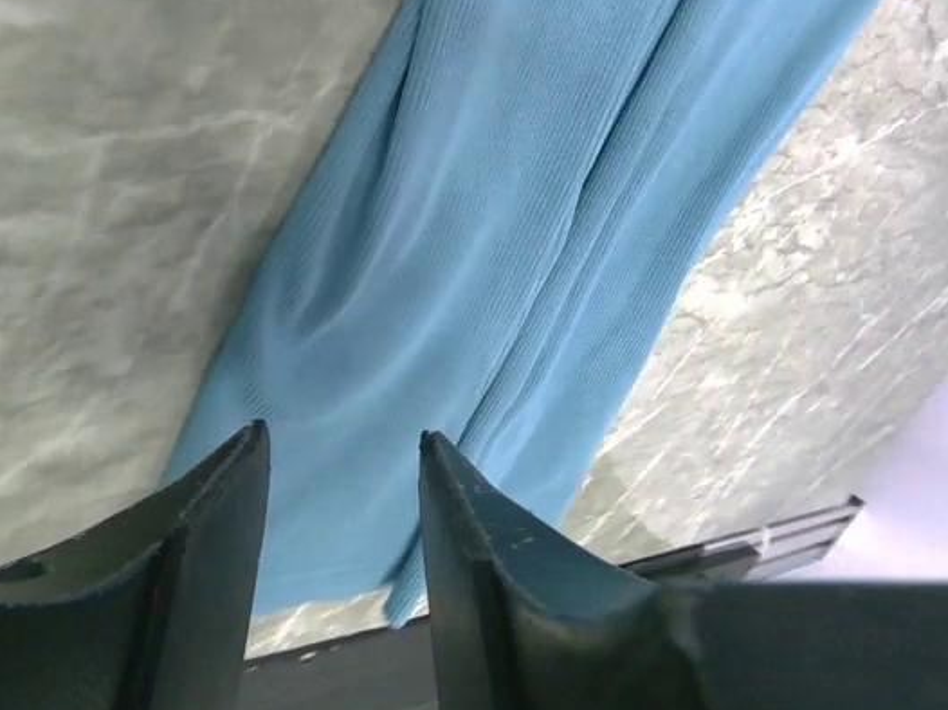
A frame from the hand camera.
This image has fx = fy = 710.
How far is the ribbed teal cloth located at <579, 92> from my fingertips? (in cm) Digits only.
12.4
